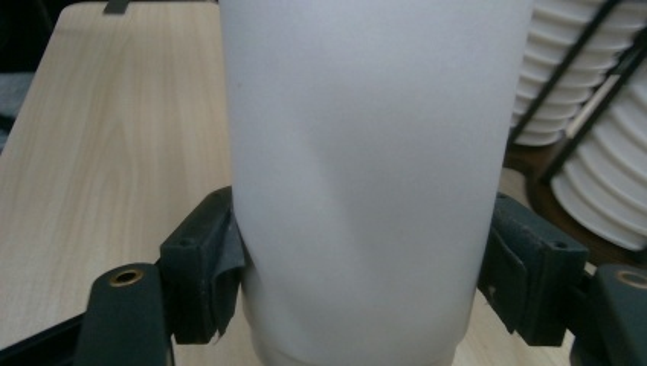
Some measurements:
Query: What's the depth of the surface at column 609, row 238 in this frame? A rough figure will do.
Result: approximately 0.19 m
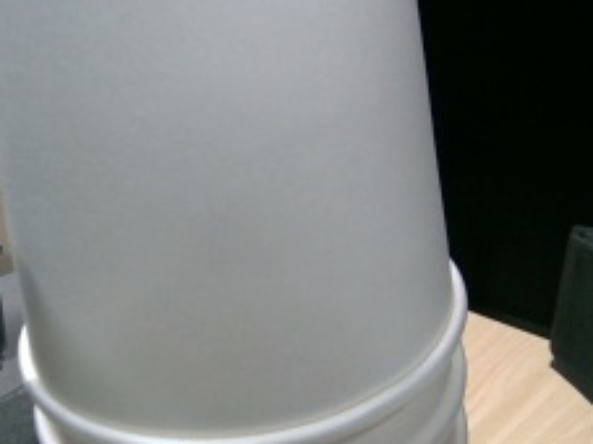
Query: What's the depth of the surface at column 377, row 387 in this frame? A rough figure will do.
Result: approximately 0.07 m
